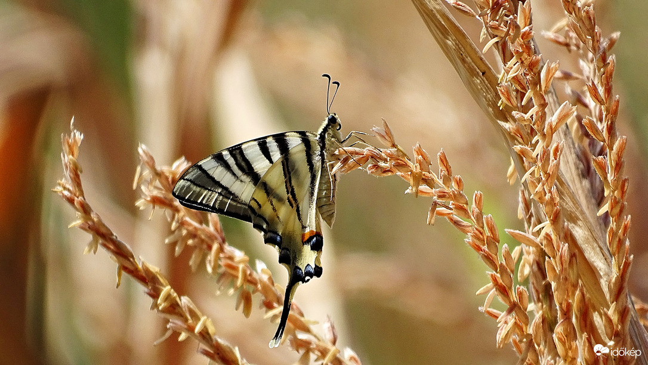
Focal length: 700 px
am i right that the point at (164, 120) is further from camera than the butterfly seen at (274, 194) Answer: yes
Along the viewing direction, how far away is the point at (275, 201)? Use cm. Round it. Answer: 17 cm
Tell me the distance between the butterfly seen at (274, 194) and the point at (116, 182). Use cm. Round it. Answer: 9 cm
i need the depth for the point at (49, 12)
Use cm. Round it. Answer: 24 cm
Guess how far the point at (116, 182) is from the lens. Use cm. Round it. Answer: 25 cm
